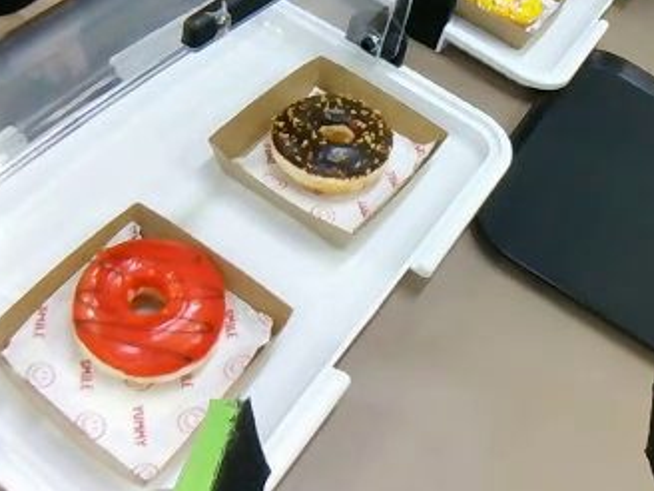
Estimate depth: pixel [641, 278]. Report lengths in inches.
21.9
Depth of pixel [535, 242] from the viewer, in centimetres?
56.0
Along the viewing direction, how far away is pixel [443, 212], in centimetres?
55.1
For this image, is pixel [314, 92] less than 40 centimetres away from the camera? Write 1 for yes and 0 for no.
0
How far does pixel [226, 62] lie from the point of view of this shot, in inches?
24.1
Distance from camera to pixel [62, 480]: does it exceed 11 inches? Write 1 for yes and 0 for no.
1
